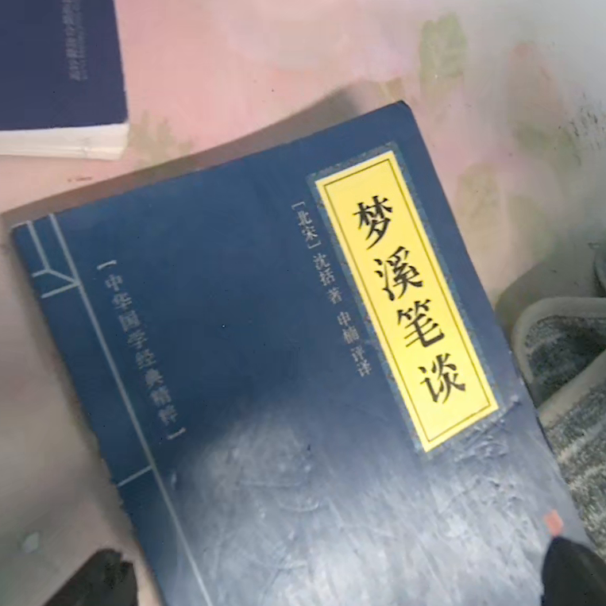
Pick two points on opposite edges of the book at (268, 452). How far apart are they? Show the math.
True size ≈ 12.2 cm
Endpoints: (127, 511), (510, 354)
Size in pixels = √((510 - 127)² + (511 - 354)²) = 414 px
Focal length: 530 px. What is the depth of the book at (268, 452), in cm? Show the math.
Distance = focal length × true size / size in pixels = 530 × 12.2 / 414 = 15.6 cm
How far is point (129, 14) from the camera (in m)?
0.166
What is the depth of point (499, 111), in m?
0.253
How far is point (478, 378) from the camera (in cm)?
17.5
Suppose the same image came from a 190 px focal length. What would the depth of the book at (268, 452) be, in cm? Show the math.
Distance = focal length × true size / size in pixels = 190 × 12.2 / 414 = 5.6 cm
